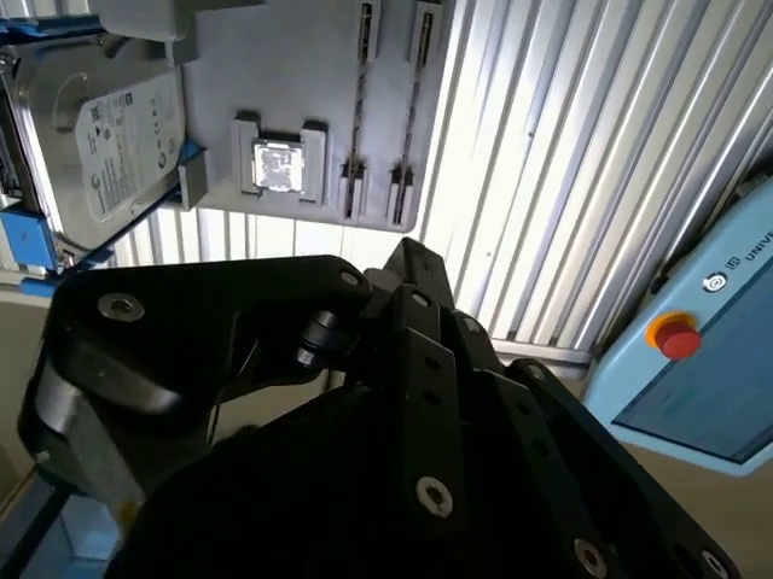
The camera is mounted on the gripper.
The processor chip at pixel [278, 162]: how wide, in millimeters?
Roughly 34 millimeters.
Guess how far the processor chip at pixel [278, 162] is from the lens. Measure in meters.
It's about 0.332 meters away.
